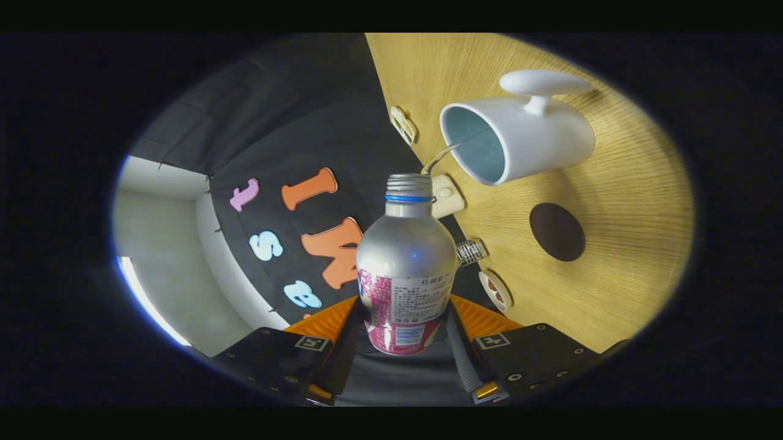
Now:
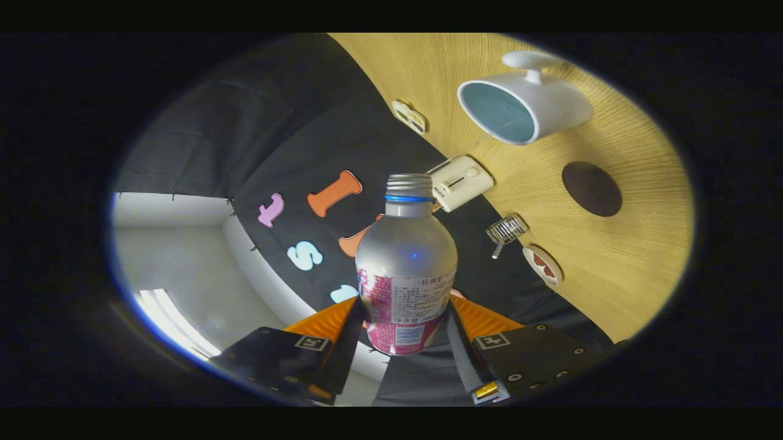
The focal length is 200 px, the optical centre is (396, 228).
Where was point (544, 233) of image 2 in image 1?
[502, 262]
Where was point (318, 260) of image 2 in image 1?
[278, 252]
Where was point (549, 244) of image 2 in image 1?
[504, 273]
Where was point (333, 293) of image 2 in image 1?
[286, 287]
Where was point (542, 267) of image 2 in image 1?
[494, 292]
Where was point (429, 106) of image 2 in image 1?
[424, 117]
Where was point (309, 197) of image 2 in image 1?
[284, 188]
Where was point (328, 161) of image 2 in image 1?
[311, 155]
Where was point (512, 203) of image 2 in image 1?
[477, 228]
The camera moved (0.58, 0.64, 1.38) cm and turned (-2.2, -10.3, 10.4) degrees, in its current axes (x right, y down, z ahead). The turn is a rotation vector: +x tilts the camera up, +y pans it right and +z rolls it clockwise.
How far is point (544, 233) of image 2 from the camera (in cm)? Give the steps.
In image 1: (502, 262)
Lens distortion: too large to triangulate
Depth by eye: about 36.7 cm
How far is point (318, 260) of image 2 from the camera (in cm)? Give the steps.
In image 1: (278, 252)
Lens distortion: too large to triangulate
Depth by eye: about 91.7 cm
